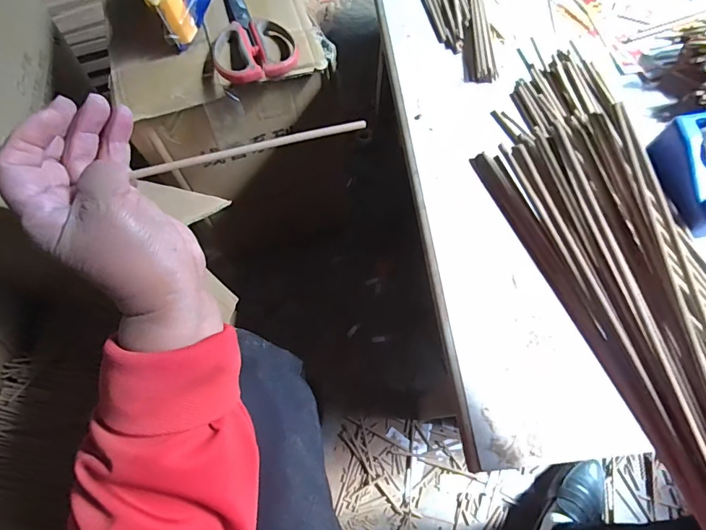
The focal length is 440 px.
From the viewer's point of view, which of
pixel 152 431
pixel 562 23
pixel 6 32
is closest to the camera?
pixel 152 431

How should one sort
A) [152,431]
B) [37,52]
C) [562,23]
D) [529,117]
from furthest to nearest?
1. [37,52]
2. [562,23]
3. [529,117]
4. [152,431]

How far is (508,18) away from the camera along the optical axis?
0.52 meters

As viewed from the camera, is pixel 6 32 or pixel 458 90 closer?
pixel 458 90

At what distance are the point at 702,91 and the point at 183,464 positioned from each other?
545 millimetres

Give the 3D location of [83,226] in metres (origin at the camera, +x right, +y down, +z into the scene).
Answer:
(-0.132, -0.018, 0.213)

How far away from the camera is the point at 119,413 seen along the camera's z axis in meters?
0.23

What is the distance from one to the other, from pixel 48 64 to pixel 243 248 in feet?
1.40

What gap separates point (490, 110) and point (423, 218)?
146 millimetres

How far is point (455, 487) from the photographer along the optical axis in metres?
0.71

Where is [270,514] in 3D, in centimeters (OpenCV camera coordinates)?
(-6.0, 18.1, 31.2)

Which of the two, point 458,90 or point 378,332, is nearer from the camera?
point 458,90

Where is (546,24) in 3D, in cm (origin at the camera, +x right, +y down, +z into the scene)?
(21.7, -27.0, 50.9)

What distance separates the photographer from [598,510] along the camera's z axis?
0.65m

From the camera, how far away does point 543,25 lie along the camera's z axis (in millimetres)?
508

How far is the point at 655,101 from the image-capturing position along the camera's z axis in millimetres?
469

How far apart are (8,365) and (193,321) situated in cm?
68.5

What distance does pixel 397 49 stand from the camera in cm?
49.8

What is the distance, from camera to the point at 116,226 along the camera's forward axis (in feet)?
0.71

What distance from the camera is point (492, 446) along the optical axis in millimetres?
331

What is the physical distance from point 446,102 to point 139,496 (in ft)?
1.43

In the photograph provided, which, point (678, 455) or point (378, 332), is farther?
point (378, 332)

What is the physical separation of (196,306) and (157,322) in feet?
0.07
